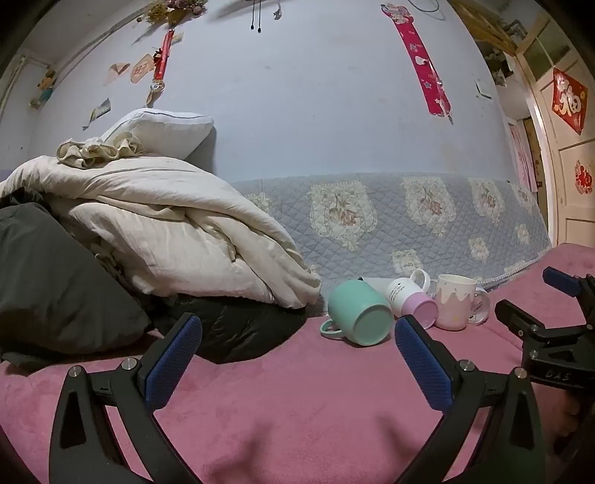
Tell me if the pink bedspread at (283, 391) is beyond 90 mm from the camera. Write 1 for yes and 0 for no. 1
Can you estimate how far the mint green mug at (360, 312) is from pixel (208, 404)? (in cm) 23.2
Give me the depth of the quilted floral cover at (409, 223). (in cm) 61.3
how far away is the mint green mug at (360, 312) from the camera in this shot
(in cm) 30.6
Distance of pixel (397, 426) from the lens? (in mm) 149
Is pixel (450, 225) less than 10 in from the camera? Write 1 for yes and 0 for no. 0
